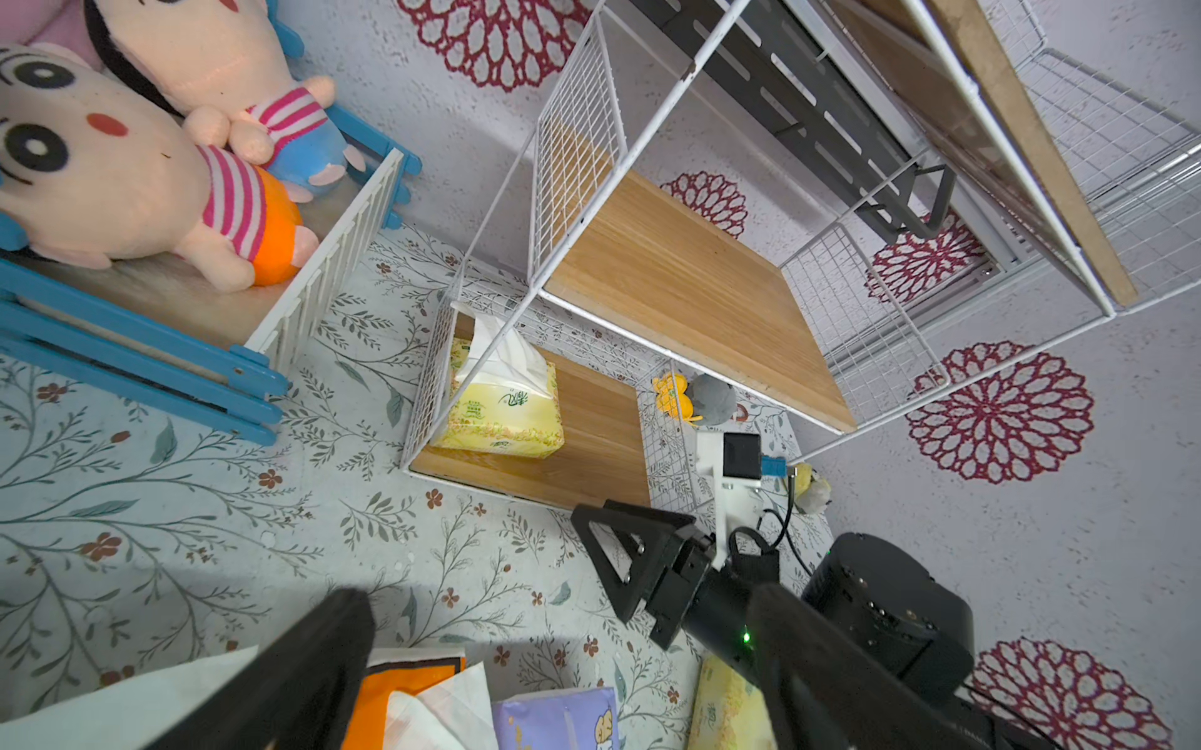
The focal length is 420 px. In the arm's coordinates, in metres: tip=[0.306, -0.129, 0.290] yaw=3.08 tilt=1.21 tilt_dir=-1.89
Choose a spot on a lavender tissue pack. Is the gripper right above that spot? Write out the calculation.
Lavender tissue pack: pixel (552, 720)
Where the gripper would land: (336, 685)
Offset right in the picture ≈ 0.132 m
Offset up in the picture ≈ -0.018 m
Picture right, in the arm's axes = (cos(yaw), sin(yaw)) = (cos(3.08), sin(3.08)) = (-0.998, 0.062)
Picture up, in the arm's axes = (-sin(yaw), cos(yaw)) = (-0.062, -0.998)
Move = offset right × picture right + offset up × picture up = 0.132 × (-0.998, 0.062) + (-0.018) × (-0.062, -0.998) = (-0.131, 0.026) m
New position = tip + move = (0.306, -0.129) + (-0.131, 0.026) = (0.175, -0.103) m
Distance to move = √((-0.131)² + 0.026²) = 0.134 m
Lined up (within 0.02 m)? 0.134 ≥ 0.02, so no
